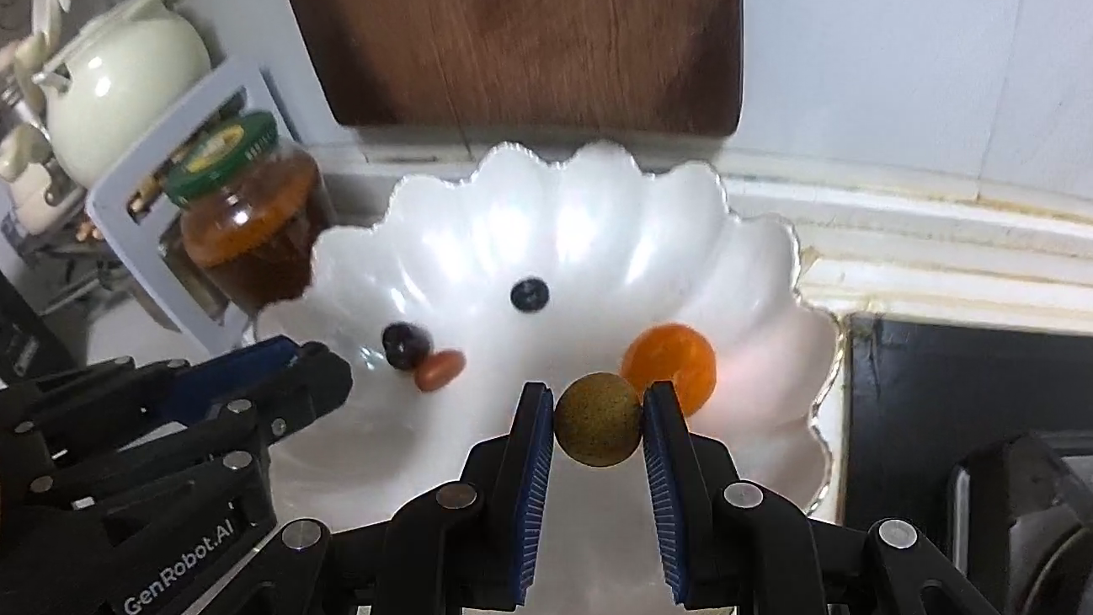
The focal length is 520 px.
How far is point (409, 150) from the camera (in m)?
0.373
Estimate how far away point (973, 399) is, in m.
0.217
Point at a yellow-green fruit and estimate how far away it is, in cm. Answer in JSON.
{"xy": [596, 420], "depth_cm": 11.5}
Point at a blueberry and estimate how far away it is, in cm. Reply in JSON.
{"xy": [404, 340], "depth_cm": 27.1}
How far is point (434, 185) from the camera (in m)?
0.308
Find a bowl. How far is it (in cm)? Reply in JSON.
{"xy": [629, 249], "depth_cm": 30.6}
